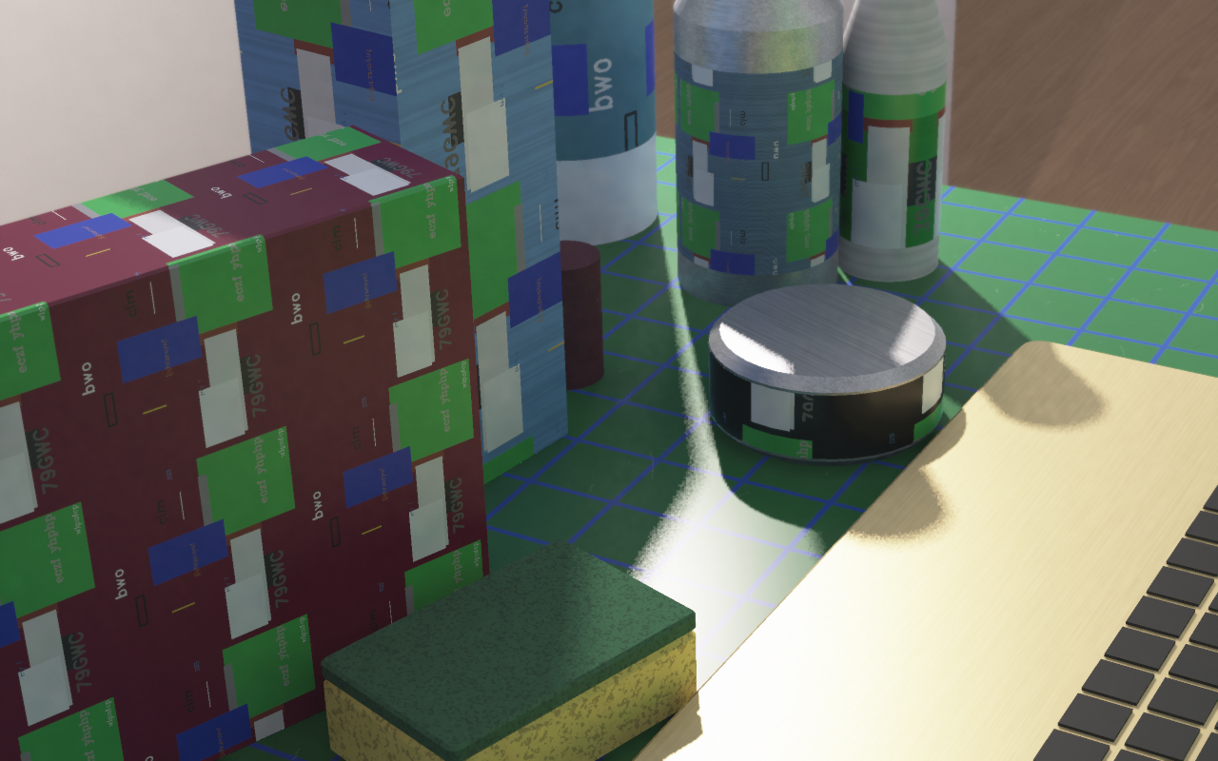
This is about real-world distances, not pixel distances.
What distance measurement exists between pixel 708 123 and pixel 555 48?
87mm

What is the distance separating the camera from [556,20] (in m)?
0.873

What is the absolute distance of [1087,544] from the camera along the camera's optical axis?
26.33 inches

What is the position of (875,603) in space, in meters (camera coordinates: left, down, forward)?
(-0.081, 0.068, 0.642)

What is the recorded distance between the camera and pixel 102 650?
56.3 centimetres

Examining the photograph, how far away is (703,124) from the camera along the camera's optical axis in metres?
0.831

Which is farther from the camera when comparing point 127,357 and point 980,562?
point 980,562

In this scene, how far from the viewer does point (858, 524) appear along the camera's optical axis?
0.684 metres

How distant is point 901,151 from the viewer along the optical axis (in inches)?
33.52

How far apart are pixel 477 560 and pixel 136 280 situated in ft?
0.512

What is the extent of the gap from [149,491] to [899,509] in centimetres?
25.5

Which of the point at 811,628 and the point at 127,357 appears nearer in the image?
the point at 127,357

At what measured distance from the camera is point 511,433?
740 millimetres

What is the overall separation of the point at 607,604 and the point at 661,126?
2.732m

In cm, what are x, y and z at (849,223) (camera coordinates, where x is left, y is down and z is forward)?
(-9.9, -6.5, 87.5)

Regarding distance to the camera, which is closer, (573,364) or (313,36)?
(313,36)

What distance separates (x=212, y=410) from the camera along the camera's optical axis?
0.559 metres
